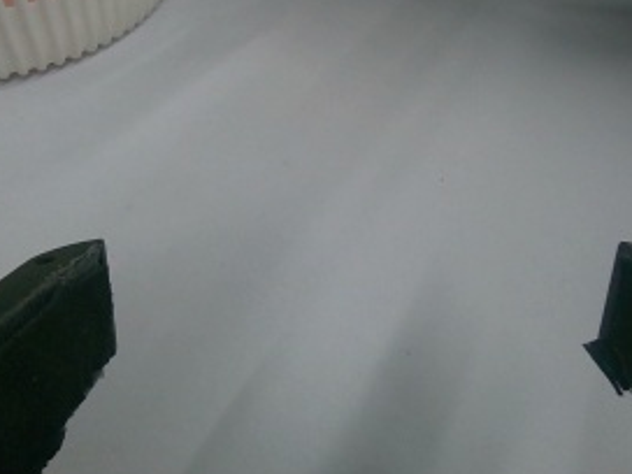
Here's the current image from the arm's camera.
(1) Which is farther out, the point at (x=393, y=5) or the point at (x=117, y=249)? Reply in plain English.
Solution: The point at (x=393, y=5) is the farther one.
